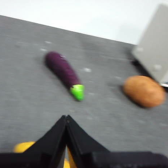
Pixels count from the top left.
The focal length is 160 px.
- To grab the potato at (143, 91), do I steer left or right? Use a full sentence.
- Relative to my fingers, the potato at (143, 91) is on my right.
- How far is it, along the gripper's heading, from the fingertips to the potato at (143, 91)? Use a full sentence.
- Projected onto the approach axis, the distance from the fingertips to the potato at (143, 91) comes to 23.0cm.
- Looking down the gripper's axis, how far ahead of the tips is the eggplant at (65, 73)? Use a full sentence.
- Along the gripper's pointing direction, the eggplant at (65, 73) lies ahead of the fingertips by 24.3cm.
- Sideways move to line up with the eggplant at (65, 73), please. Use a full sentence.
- The side-to-side move that centers the gripper on the eggplant at (65, 73) is 0.3cm to the left.
